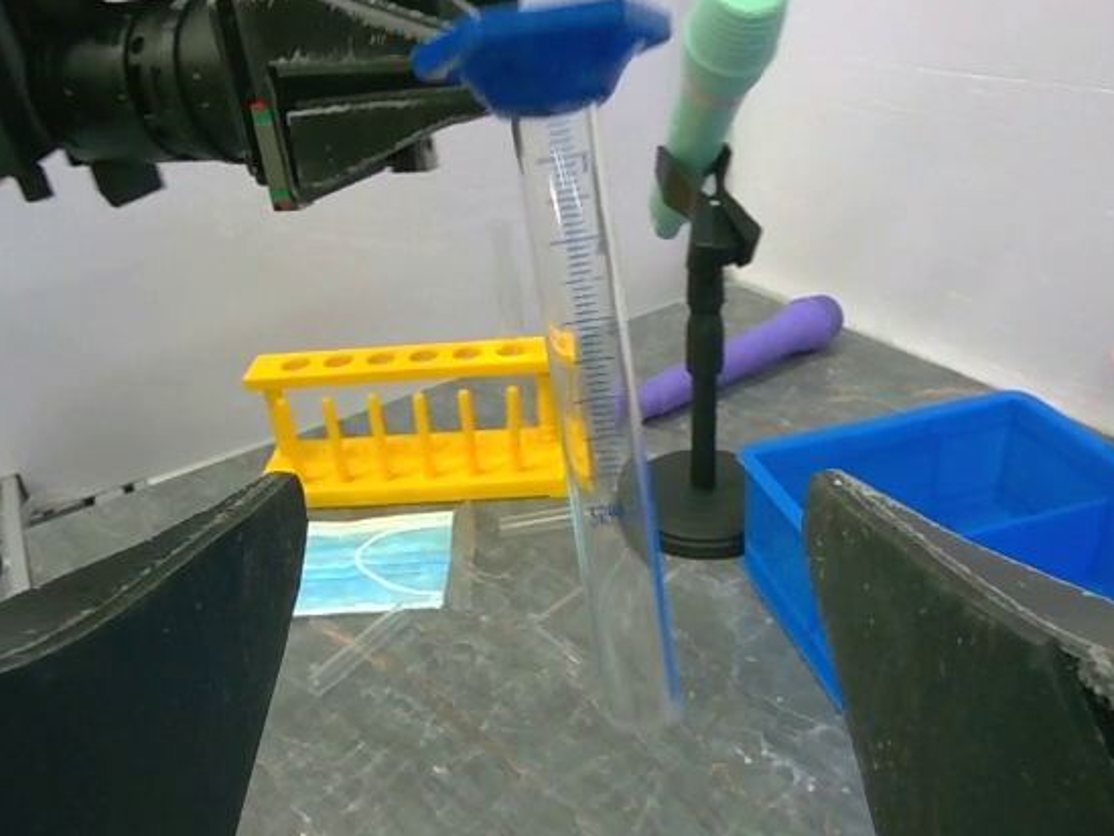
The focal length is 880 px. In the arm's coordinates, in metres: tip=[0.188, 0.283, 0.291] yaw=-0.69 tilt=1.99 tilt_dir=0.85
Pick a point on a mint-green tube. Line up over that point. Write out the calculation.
Mint-green tube: pixel (721, 51)
Going straight down, the gripper lands: below the image
Gap right in the image ≈ 0.077 m
Gap up in the image ≈ 0.300 m
Image right, in the arm's axes = (cos(yaw), sin(yaw)) = (cos(-0.69), sin(-0.69)) = (0.771, -0.637)
Image up, in the arm's axes = (-sin(yaw), cos(yaw)) = (0.637, 0.771)
Move = gap right × image right + gap up × image up = 0.077 × (0.771, -0.637) + 0.300 × (0.637, 0.771) = (0.250, 0.182) m
Goal = tip + move = (0.188, 0.283) + (0.250, 0.182) = (0.438, 0.465) m
Length of the move = √(0.250² + 0.182²) = 0.309 m
Lined up already (within 0.02 m)? 0.309 ≥ 0.02, so no
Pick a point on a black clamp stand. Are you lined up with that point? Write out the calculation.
Black clamp stand: pixel (701, 406)
Going straight down, the gripper lands: below the image
Gap right in the image ≈ 0.079 m
Gap up in the image ≈ 0.369 m
Image right, in the arm's axes = (cos(yaw), sin(yaw)) = (cos(-0.69), sin(-0.69)) = (0.771, -0.637)
Image up, in the arm's axes = (-sin(yaw), cos(yaw)) = (0.637, 0.771)
Move = gap right × image right + gap up × image up = 0.079 × (0.771, -0.637) + 0.369 × (0.637, 0.771) = (0.296, 0.234) m
Goal = tip + move = (0.188, 0.283) + (0.296, 0.234) = (0.484, 0.517) m
Length of the move = √(0.296² + 0.234²) = 0.377 m
Lined up (within 0.02 m)? 0.377 ≥ 0.02, so no
